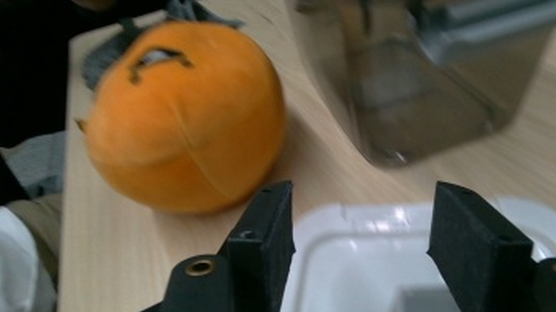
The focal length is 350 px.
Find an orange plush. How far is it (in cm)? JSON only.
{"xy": [186, 122], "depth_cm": 16.9}
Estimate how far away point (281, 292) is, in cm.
8.6
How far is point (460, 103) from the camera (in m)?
0.219
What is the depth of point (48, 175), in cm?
140.5
